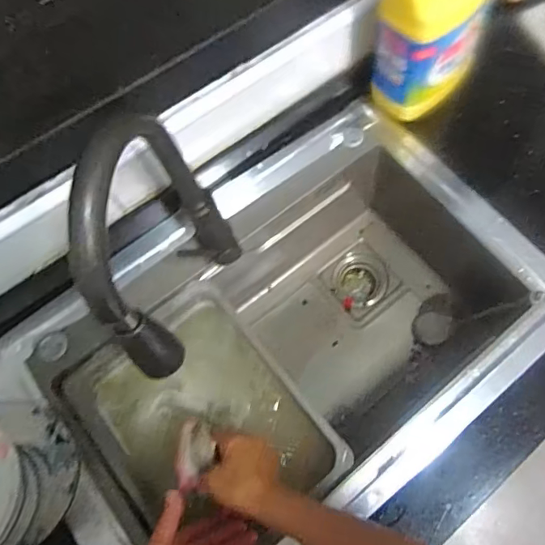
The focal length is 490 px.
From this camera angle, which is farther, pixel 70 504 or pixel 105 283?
pixel 70 504

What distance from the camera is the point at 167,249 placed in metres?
0.76

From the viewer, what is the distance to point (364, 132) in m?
0.79

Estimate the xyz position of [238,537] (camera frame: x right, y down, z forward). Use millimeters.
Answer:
(-35, 310, 583)

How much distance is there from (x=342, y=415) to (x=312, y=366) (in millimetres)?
99

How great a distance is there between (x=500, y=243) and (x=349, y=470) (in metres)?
0.39

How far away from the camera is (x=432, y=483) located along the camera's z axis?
59.5cm

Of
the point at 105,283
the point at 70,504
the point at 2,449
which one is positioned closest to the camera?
the point at 105,283

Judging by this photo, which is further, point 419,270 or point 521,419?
point 419,270

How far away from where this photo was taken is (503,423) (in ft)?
2.00

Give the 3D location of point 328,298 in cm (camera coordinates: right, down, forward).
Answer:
(11.2, 5.0, 92.3)

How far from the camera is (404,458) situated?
24.34 inches

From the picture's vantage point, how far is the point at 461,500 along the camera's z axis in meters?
0.59

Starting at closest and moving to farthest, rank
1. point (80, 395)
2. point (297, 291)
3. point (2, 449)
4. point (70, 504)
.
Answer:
point (2, 449) < point (70, 504) < point (80, 395) < point (297, 291)

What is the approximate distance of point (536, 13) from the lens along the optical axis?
32.35 inches

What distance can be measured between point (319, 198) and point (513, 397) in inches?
16.74

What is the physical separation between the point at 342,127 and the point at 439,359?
0.43 m

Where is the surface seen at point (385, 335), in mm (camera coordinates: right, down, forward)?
(212, 117, 878)

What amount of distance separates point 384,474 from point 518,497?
1.01 metres

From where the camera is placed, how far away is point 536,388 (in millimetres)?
621

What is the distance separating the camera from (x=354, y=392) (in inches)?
33.74

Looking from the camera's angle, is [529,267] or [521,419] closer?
[521,419]

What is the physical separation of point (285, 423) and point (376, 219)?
1.549ft
